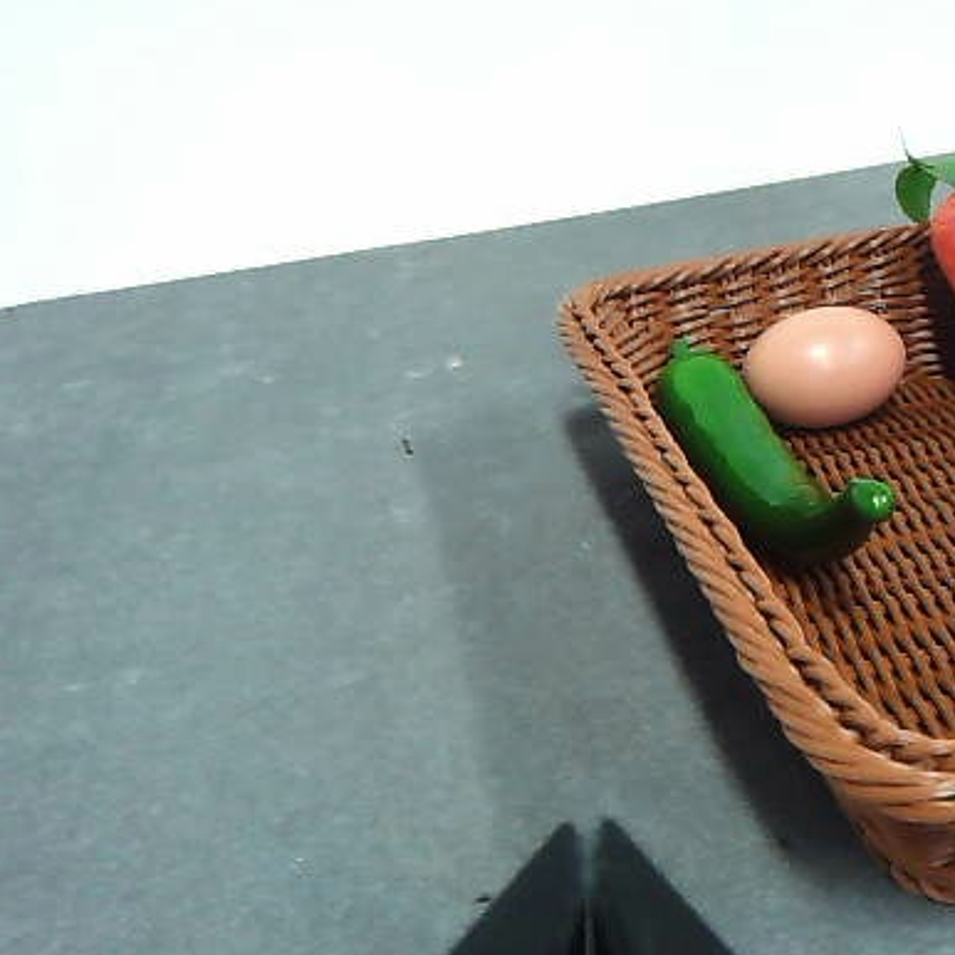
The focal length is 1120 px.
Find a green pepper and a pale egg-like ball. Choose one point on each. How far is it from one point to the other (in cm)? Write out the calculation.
Green pepper: pixel (750, 468), depth ≈ 35.8 cm
Pale egg-like ball: pixel (827, 364), depth ≈ 40.7 cm
Difference across the image ≈ 5.5 cm
Depth difference = 40.7 − 35.8 = 4.9 cm
Total distance = √(difference across the image² + depth difference²) = √(5.5² + 4.9²) = 7.4 cm
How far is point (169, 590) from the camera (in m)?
0.41
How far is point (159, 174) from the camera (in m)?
0.67
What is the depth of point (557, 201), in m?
0.73
